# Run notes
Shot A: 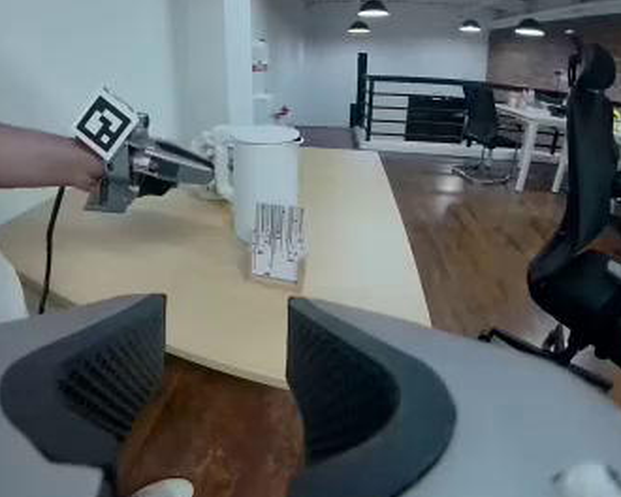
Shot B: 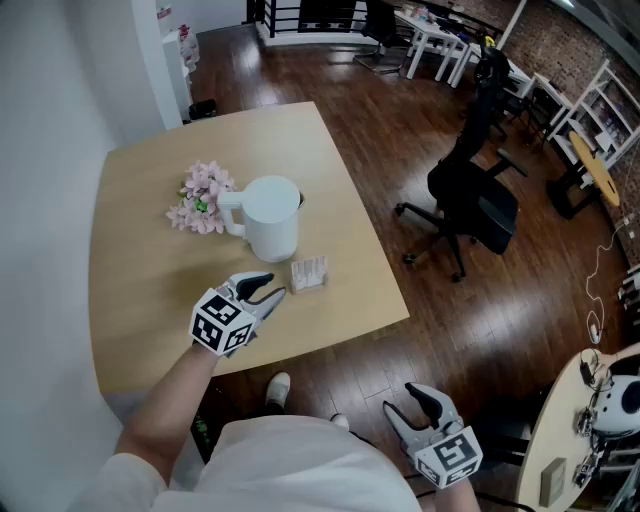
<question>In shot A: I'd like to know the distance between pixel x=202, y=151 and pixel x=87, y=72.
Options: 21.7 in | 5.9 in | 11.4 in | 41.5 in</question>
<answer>21.7 in</answer>
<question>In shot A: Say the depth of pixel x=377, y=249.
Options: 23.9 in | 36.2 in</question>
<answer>23.9 in</answer>
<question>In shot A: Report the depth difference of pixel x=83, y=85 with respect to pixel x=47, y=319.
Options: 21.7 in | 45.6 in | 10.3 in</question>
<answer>21.7 in</answer>
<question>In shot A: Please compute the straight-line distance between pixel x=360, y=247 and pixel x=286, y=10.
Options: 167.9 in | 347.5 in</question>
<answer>167.9 in</answer>
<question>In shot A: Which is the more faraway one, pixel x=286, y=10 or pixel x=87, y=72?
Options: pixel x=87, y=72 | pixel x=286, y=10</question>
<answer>pixel x=286, y=10</answer>
